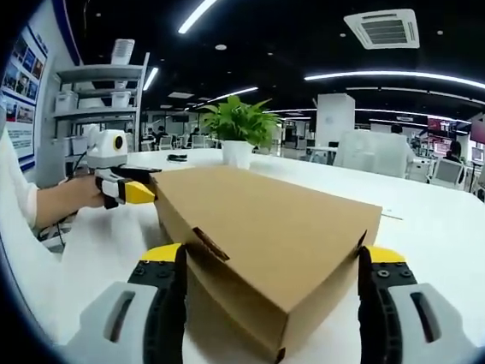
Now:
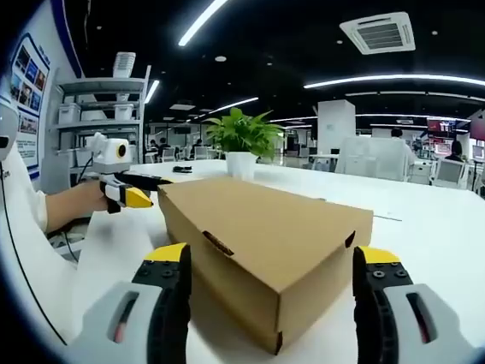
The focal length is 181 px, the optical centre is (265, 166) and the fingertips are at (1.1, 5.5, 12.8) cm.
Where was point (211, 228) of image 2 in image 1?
[203, 224]
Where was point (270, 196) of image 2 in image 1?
[271, 188]
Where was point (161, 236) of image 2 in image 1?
[153, 228]
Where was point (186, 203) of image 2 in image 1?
[178, 195]
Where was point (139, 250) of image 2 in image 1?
[128, 241]
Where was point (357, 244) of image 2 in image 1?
[365, 243]
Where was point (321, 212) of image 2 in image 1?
[328, 208]
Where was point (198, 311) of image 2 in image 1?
[192, 310]
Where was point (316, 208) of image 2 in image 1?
[322, 203]
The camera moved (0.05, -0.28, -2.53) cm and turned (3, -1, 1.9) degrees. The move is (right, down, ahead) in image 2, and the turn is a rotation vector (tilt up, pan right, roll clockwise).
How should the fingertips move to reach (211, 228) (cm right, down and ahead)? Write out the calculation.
Same point in image 1: (203, 224)
Lens distortion: too large to triangulate
Depth by eye ≈ 14.0 cm
Right of the camera ≈ -4.5 cm
Down from the camera ≈ 5.2 cm
From the fingertips = (right, down, depth) - fingertips = (-4.5, 5.2, 14.0) - (1.1, 5.5, 12.8) = (-5.6, -0.3, 1.2) cm
If I closed now, would that point be between the fingertips? no
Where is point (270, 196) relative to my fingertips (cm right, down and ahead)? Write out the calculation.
Same point in image 1: (271, 188)
Lens distortion: small
Corrected for the turn = (271, 188) rotated by (-3, 1, -1.9) degrees = (275, 197)
Shift in x = 275 - 270 = 5 px, too small to triangulate
Depth by eye ≈ 24.7 cm
Right of the camera = (x - centre x) * depth / focal length = (270 - 265) * 24.7 / 181 = 0.7 cm
Down from the camera = (y - centre y) * depth / focal length = (196 - 166) * 24.7 / 181 = 4.1 cm
From the fingertips = (right, down, depth) - fingertips = (0.7, 4.1, 24.7) - (1.1, 5.5, 12.8) = (-0.4, -1.4, 11.9) cm
If I closed now, would that point be between the fingertips? no
